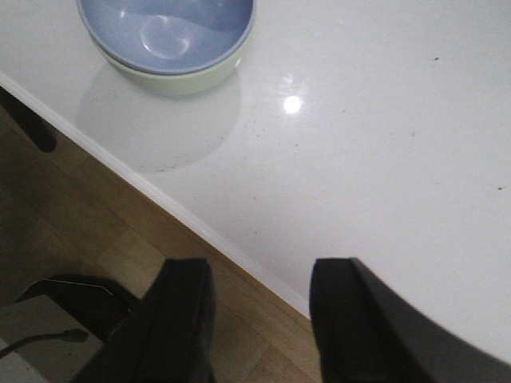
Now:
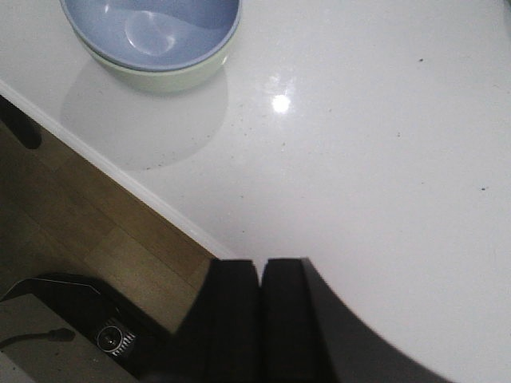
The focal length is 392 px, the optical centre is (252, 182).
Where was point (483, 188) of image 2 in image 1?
[500, 188]
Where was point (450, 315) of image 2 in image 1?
[467, 318]
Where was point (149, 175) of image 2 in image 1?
[163, 177]
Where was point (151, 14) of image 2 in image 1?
[165, 18]
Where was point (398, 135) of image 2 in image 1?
[412, 136]
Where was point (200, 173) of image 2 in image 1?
[214, 175]
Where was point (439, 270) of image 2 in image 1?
[455, 272]
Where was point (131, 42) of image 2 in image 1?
[146, 46]
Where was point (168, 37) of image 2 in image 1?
[183, 41]
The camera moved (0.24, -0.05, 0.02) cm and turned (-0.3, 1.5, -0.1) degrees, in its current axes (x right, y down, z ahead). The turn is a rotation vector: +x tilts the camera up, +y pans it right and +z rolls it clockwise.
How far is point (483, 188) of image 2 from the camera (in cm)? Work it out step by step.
Match in image 1: (500, 188)
Lens distortion: small
Without the rotation = (500, 188) rotated by (0.3, -1.5, 0.1) degrees = (486, 186)
Parallax in x = 486 - 483 = 3 px, too small to triangulate
Estimated depth ≈ 33.9 cm
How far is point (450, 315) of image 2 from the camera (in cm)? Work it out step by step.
Match in image 1: (467, 318)
Lens distortion: small
Without the rotation = (467, 318) rotated by (0.3, -1.5, 0.1) degrees = (453, 314)
Parallax in x = 453 - 450 = 3 px, too small to triangulate
Estimated depth ≈ 29.7 cm
